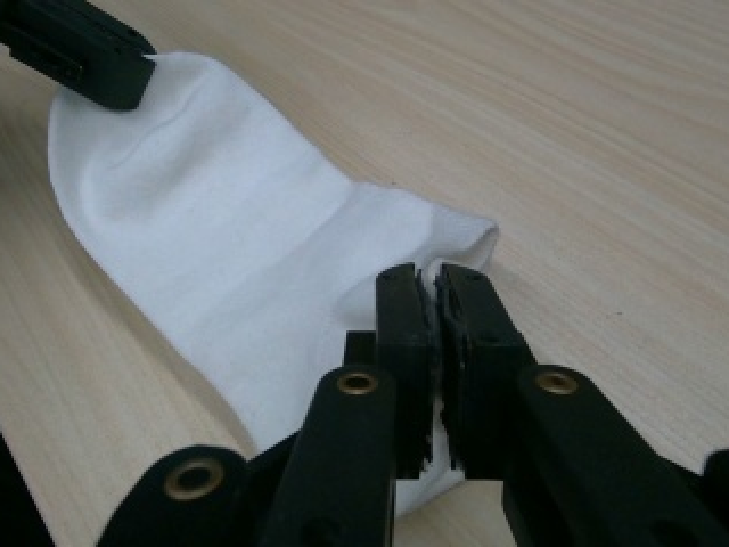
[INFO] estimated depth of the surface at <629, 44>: 0.210 metres
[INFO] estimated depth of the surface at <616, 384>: 0.141 metres
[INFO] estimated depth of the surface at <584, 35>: 0.217 metres
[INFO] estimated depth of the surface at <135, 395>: 0.161 metres
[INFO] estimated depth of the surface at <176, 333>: 0.165 metres
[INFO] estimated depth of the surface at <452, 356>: 0.081 metres
